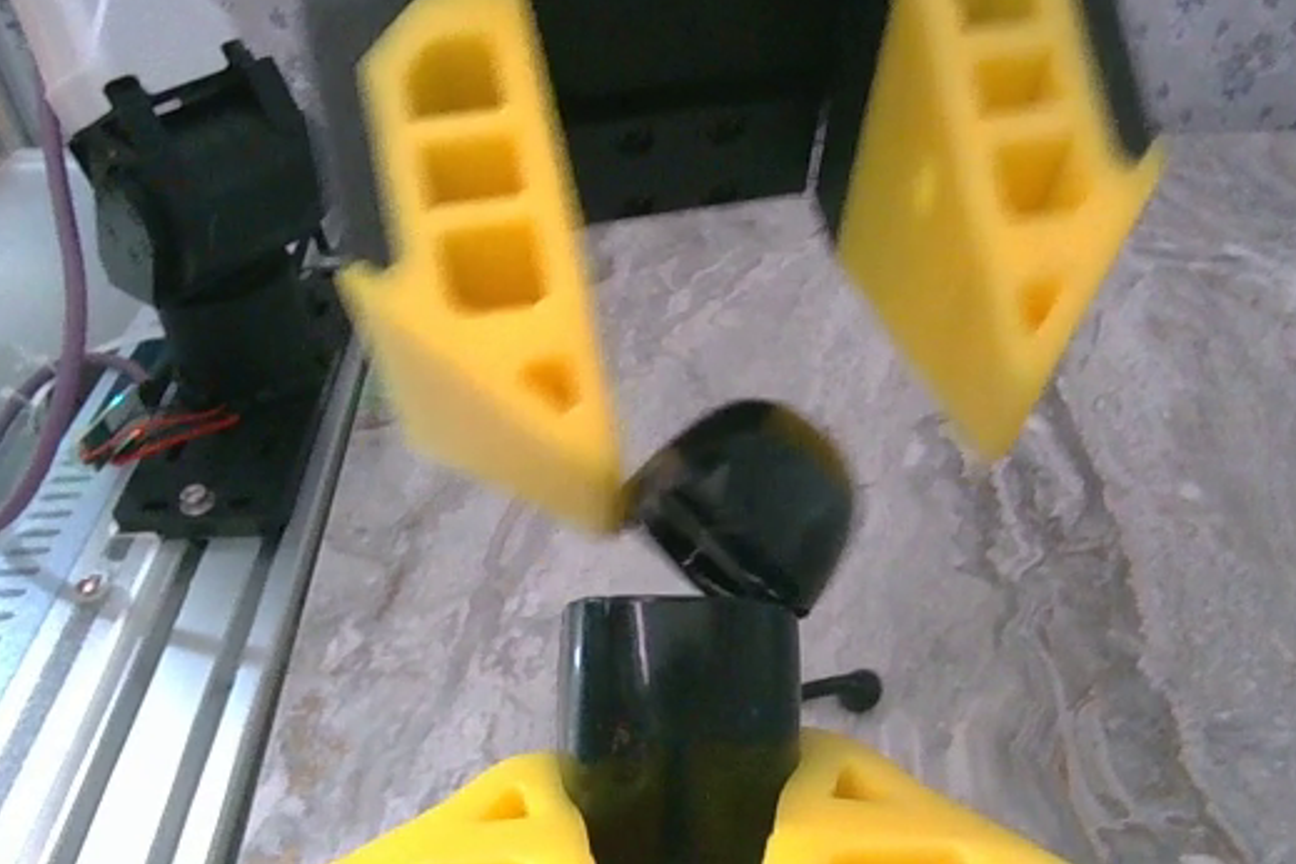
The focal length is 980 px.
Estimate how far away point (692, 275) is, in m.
0.548
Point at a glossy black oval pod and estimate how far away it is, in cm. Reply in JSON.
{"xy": [677, 687], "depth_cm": 8.1}
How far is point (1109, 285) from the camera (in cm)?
53.8
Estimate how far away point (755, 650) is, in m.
0.084
